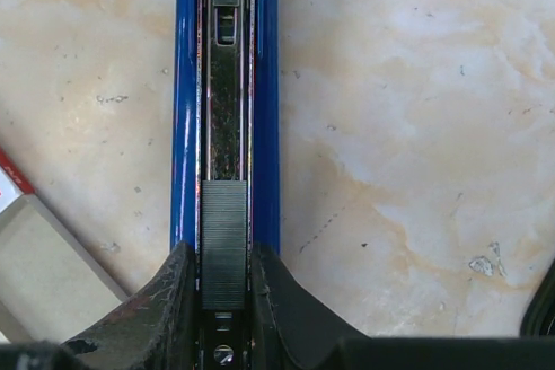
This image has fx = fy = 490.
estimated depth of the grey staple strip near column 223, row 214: 13.0 cm
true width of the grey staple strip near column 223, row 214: 1.3 cm
